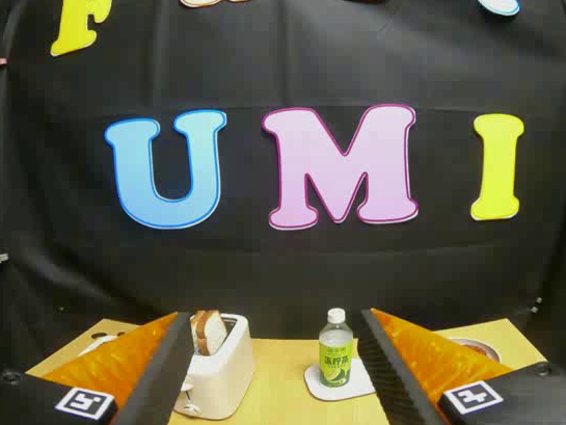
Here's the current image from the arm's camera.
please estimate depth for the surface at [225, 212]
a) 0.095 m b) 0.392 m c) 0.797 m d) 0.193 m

c)

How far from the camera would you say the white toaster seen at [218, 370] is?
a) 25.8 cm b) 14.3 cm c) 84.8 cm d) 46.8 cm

d)

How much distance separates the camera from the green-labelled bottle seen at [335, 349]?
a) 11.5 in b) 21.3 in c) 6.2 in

b)

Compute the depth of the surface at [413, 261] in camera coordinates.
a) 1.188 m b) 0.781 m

b)

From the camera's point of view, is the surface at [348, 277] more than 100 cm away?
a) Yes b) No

b)

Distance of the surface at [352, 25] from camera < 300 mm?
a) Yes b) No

b)

